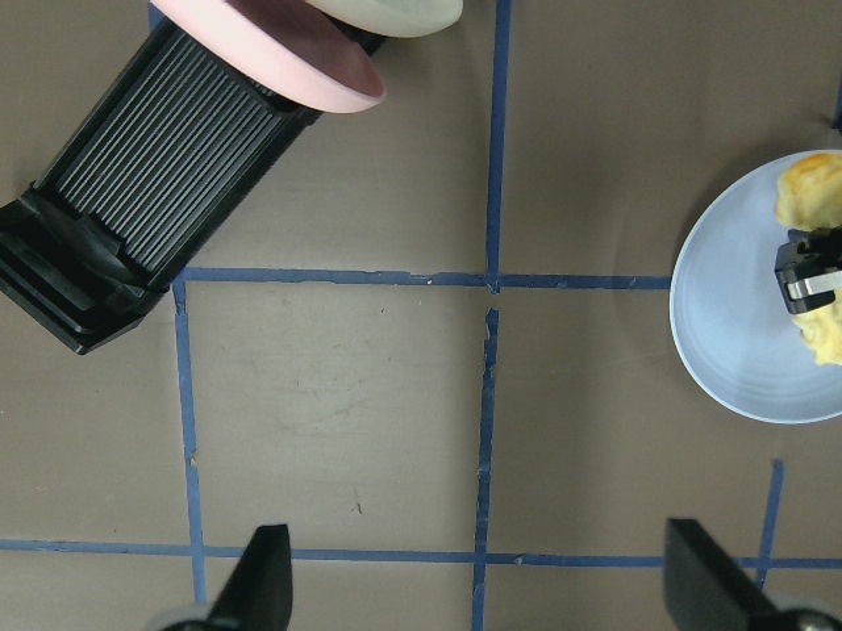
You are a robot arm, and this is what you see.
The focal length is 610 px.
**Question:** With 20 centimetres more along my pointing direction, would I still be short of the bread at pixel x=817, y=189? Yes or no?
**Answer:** yes

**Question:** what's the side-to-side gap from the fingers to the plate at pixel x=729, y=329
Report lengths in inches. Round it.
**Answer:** right: 9 inches

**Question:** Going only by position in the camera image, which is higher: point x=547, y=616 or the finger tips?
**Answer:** the finger tips

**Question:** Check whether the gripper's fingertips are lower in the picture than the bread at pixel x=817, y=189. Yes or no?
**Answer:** yes

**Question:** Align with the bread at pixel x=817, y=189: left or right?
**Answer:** right

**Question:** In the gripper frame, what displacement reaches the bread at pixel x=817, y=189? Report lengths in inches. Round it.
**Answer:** right: 9 inches, up: 4 inches and forward: 10 inches

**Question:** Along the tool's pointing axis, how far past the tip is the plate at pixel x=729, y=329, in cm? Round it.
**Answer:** 31 centimetres

